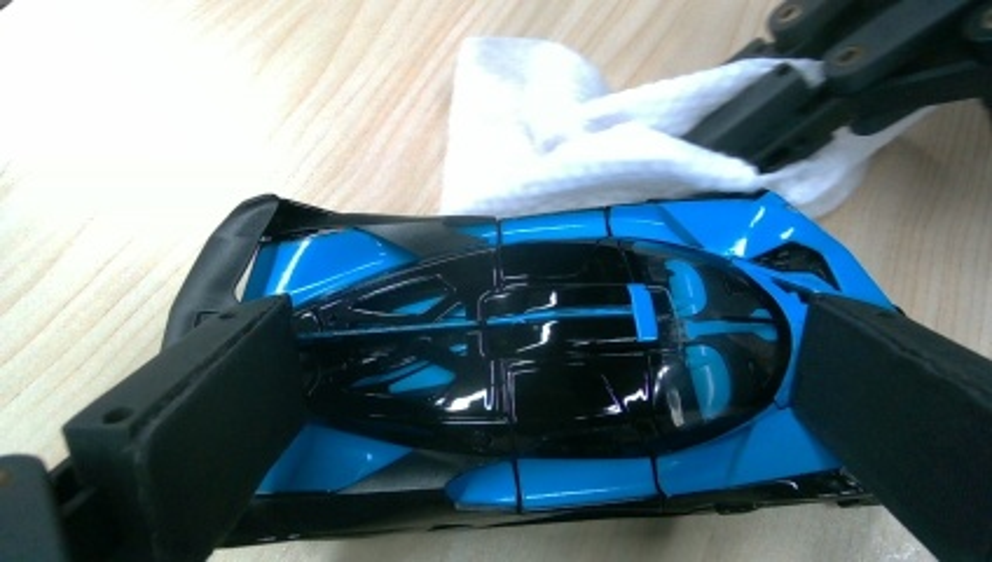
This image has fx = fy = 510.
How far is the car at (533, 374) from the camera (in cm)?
9.5
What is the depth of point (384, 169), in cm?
15.6
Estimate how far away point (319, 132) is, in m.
0.16
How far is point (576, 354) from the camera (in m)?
0.09
